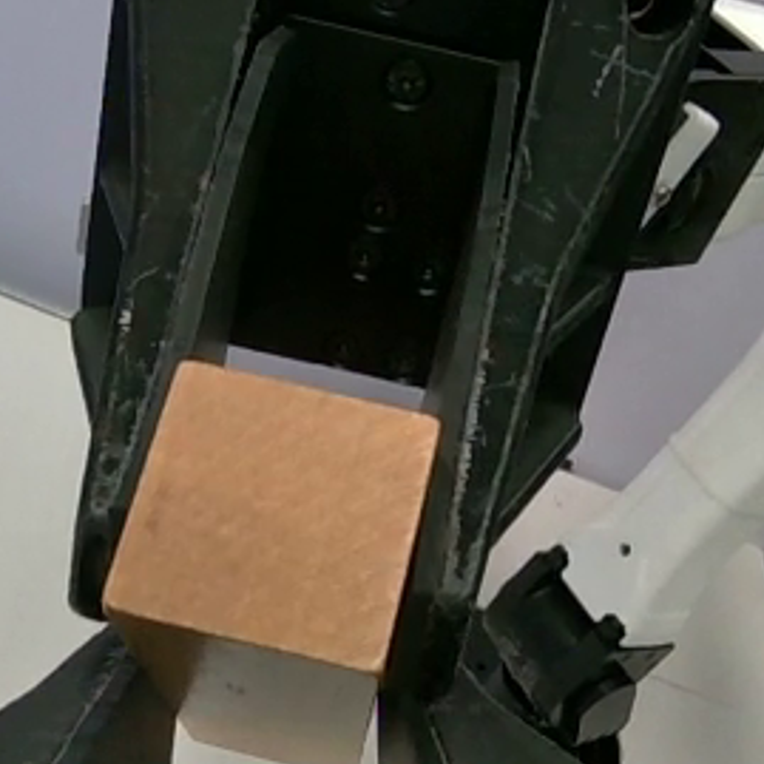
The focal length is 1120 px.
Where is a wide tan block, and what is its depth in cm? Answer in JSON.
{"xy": [262, 560], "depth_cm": 9.5}
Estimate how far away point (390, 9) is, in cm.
13.6
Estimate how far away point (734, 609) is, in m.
0.834
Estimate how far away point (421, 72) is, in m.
0.139
